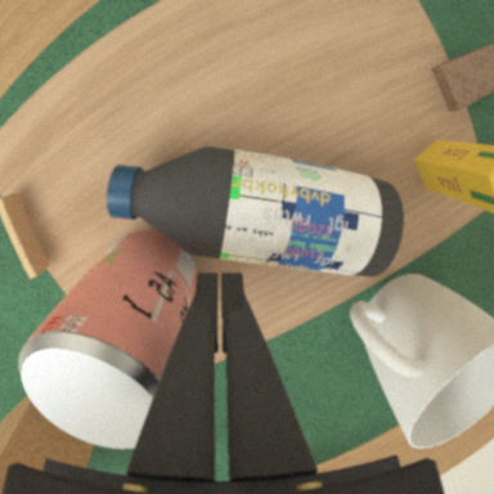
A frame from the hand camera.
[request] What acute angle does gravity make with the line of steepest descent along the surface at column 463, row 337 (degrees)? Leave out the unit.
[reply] 1
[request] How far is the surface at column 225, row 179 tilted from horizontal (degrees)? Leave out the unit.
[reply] 34
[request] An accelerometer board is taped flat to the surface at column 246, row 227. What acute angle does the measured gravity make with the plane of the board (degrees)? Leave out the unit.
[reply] 84
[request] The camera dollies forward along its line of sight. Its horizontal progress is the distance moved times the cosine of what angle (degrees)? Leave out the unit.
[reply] 69
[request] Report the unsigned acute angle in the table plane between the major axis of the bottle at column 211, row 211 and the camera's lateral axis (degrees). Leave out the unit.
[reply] 10
